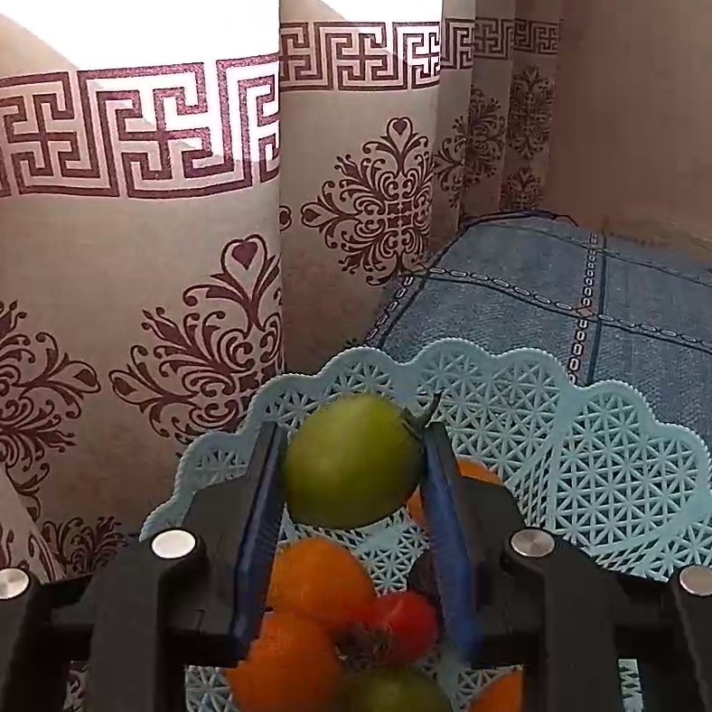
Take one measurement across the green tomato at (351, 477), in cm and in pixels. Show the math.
Real size ≈ 3.0 cm
Opposite edges: (344, 530), (363, 392)
Size in pixels = sqrt((363 - 344)^2 + (530 - 392)^2) = 139 px
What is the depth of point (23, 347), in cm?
23.1
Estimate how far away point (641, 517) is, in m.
0.198
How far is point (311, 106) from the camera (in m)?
0.375
